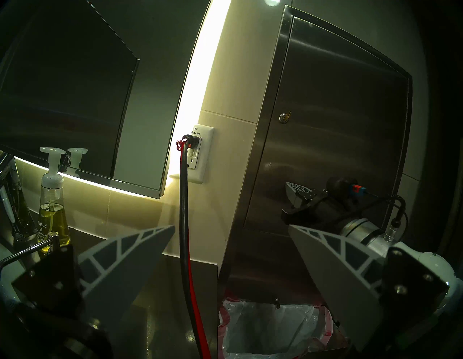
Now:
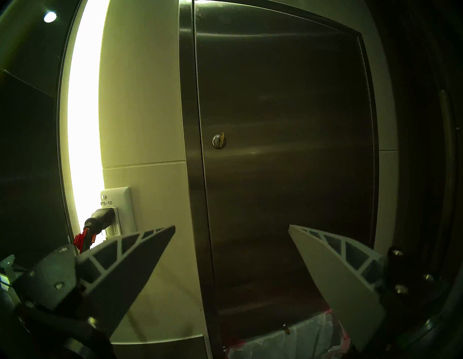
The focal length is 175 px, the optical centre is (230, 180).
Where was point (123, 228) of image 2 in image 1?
[199, 155]
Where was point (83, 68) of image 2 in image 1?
[206, 36]
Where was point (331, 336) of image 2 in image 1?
[313, 331]
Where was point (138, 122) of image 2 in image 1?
[234, 87]
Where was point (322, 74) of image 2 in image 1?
[372, 97]
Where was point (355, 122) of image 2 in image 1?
[389, 142]
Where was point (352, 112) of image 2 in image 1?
[388, 134]
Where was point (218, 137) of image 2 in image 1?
[284, 115]
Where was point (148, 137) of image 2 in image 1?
[237, 100]
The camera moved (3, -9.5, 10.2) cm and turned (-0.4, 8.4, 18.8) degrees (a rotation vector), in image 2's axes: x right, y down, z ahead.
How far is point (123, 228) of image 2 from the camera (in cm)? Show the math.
In image 1: (199, 155)
Lens distortion: too large to triangulate
Depth by eye ≈ 24.6 cm
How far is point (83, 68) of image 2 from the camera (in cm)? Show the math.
In image 1: (206, 36)
Lens distortion: too large to triangulate
Depth by eye ≈ 21.2 cm
